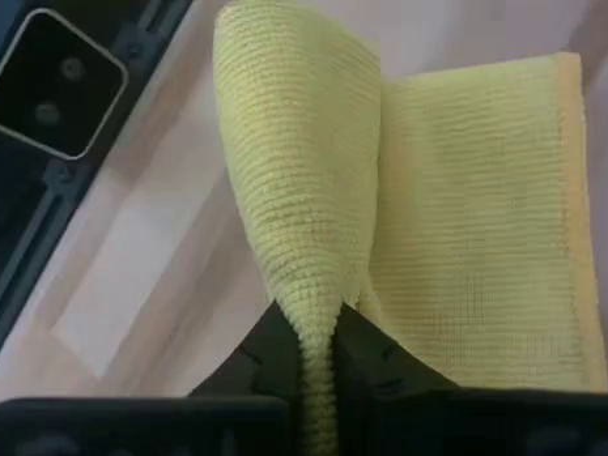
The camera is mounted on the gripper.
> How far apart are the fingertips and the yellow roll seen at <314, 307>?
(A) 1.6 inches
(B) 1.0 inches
(B)
